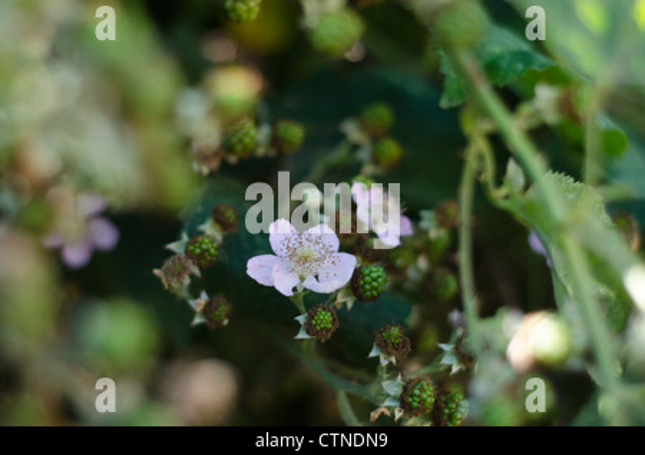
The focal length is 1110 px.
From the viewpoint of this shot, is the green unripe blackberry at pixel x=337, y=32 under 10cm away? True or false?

false

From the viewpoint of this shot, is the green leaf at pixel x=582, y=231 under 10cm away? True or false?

false

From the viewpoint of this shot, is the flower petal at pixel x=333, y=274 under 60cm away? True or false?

true

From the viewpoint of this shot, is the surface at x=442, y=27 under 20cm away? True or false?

false

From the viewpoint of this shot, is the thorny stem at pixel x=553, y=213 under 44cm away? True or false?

true

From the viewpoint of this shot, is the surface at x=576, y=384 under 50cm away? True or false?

true

